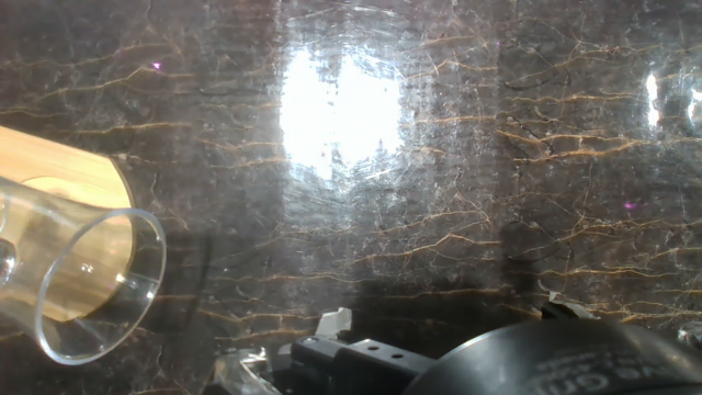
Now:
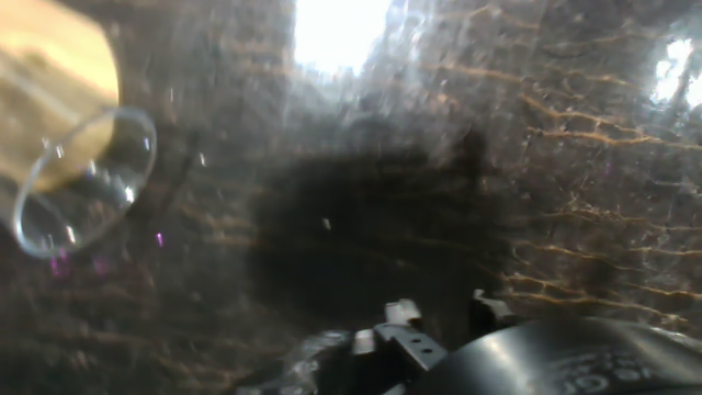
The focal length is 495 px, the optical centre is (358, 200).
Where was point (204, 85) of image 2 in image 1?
[207, 188]
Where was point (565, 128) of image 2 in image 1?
[550, 152]
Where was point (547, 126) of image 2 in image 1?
[533, 154]
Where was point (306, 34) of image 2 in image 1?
[290, 123]
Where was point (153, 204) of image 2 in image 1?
[178, 313]
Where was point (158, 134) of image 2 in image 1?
[173, 242]
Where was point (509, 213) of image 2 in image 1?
[522, 244]
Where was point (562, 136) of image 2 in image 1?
[549, 160]
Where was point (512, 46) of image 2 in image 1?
[477, 90]
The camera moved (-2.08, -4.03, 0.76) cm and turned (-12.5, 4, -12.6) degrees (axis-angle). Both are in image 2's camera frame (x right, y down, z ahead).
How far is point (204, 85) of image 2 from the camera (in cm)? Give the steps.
Same point in image 1: (207, 188)
Lens distortion: small
Corrected for the turn = (207, 188) rotated by (12.5, -4, 12.6) degrees = (181, 37)
Parallax in y = 37 − 85 = -48 px
Pixels from centre = 37 − 200 = -163 px
Depth = (focal length × move down − pixels from centre × move ahead) ÷ parallax = (495 × (-4.03) − (-163) × 0.76) ÷ (-48) = (-1994.85 − (-123.88)) ÷ (-48) = -1870.97 ÷ (-48) = 39.0 cm
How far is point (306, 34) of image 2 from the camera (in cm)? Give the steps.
Same point in image 1: (290, 123)
Lens distortion: small
Corrected for the turn = (290, 123) rotated by (12.5, -4, 12.6) degrees = (281, -13)
Parallax in y = -13 − 34 = -47 px
Pixels from centre = -13 − 200 = -213 px
Depth = (focal length × move down − pixels from centre × move ahead) ÷ parallax = (495 × (-4.03) − (-213) × 0.76) ÷ (-47) = (-1994.85 − (-161.88)) ÷ (-47) = -1832.97 ÷ (-47) = 39.0 cm
